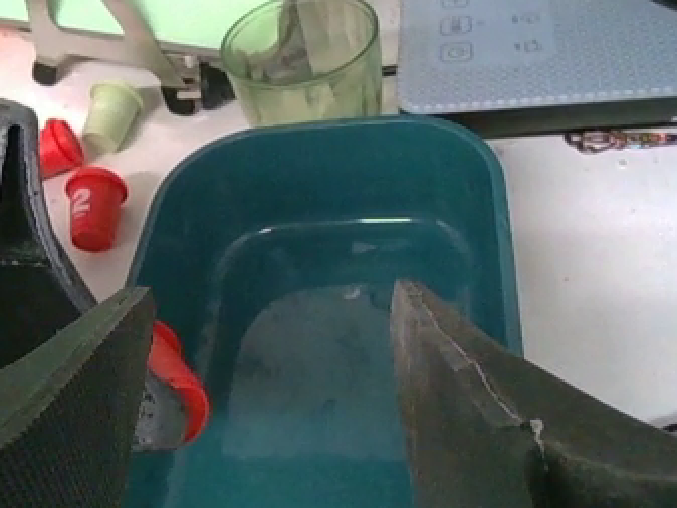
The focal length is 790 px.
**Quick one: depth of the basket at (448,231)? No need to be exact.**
It's roughly 0.41 meters from the lens.

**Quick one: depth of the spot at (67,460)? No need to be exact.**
It's roughly 0.09 meters from the lens.

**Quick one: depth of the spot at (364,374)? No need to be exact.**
It's roughly 0.37 meters from the lens.

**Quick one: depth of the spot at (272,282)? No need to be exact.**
It's roughly 0.41 meters from the lens.

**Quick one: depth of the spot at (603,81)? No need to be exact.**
It's roughly 0.40 meters from the lens.

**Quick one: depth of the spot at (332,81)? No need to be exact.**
It's roughly 0.38 meters from the lens.

